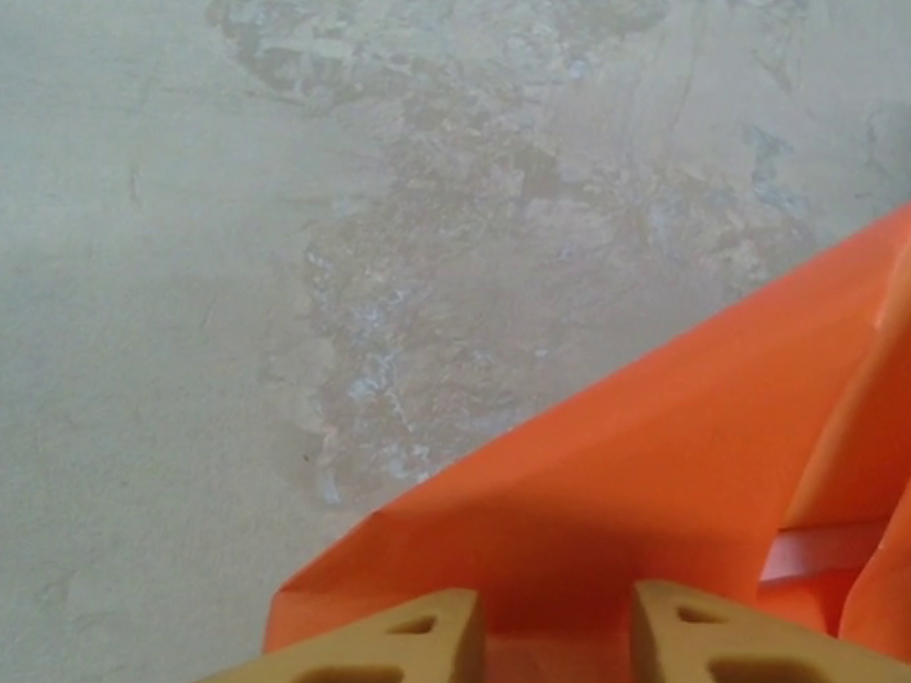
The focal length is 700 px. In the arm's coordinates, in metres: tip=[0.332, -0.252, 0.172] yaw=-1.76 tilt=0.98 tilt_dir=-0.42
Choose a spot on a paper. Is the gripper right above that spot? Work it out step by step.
Paper: at (698, 452)
Where the gripper would land: (549, 615)
Error right in the image ≈ 0.014 m
Error up in the image ≈ 0.018 m
Image right, in the arm's axes = (cos(yaw), sin(yaw)) = (cos(-1.76), sin(-1.76)) = (-0.188, -0.982)
Image up, in the arm's axes = (-sin(yaw), cos(yaw)) = (0.982, -0.188)
Move = error right × image right + error up × image up = 0.014 × (-0.188, -0.982) + 0.018 × (0.982, -0.188) = (0.015, -0.017) m
Goal = tip + move = (0.332, -0.252) + (0.015, -0.017) = (0.347, -0.269) m
Length of the move = √(0.015² + (-0.017)²) = 0.023 m
Lined up (within 0.02 m)? 0.023 ≥ 0.02, so no
